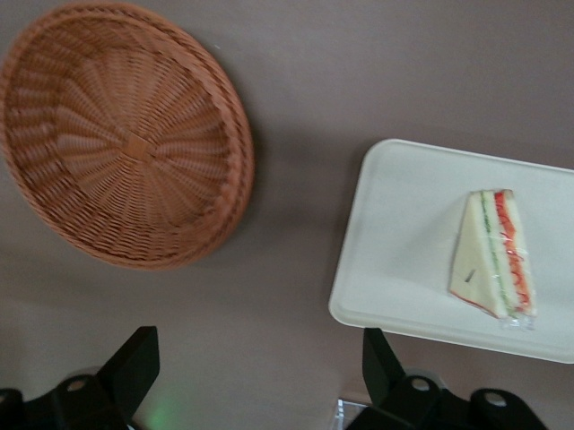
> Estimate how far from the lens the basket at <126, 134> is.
approx. 418 mm
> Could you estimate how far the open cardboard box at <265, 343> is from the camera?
I don't see any open cardboard box in this image.
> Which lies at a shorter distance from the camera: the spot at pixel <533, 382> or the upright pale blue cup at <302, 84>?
No upright pale blue cup in view, so I can't say.
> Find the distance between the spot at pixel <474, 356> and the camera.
approx. 511 mm
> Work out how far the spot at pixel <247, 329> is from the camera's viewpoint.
approx. 526 mm
